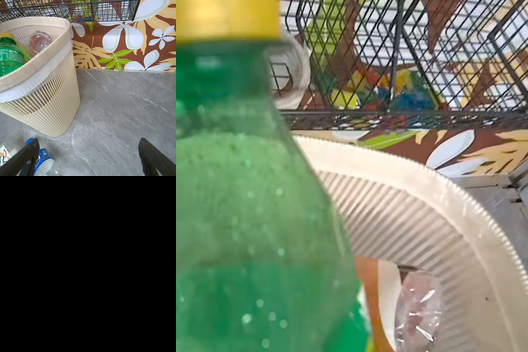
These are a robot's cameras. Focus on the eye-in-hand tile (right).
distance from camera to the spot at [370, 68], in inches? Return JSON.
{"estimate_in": 19.1}
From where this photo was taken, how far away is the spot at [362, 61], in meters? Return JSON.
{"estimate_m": 0.468}
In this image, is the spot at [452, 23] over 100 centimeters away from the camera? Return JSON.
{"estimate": false}
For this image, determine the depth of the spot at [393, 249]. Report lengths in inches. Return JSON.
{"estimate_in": 12.3}
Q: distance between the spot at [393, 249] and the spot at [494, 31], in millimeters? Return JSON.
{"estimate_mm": 305}
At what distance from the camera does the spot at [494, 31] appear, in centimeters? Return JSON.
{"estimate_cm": 51.4}
